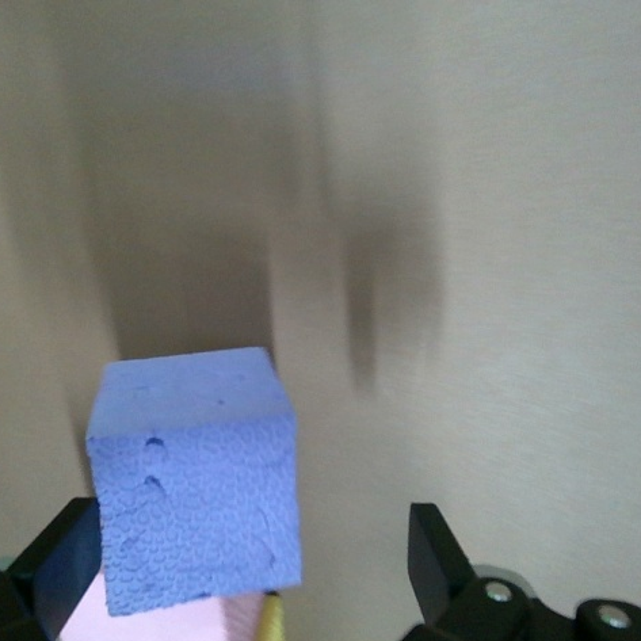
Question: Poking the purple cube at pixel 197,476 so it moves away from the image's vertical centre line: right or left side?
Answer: right

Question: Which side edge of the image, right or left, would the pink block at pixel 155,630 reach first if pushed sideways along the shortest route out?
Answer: left

